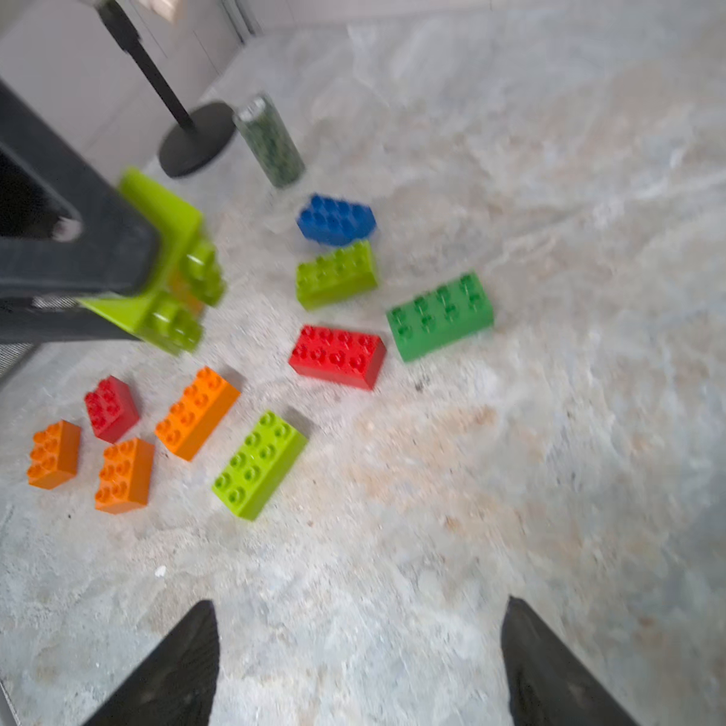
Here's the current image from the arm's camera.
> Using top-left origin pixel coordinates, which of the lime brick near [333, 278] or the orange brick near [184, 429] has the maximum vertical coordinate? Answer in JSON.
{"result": "the orange brick"}
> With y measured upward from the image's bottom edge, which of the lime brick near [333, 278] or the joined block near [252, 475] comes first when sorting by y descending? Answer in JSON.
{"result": "the lime brick"}
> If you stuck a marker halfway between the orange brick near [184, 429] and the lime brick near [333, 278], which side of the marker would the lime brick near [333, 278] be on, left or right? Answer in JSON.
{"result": "right"}
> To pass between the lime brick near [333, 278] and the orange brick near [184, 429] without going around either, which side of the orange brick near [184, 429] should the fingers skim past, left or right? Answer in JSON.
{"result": "right"}
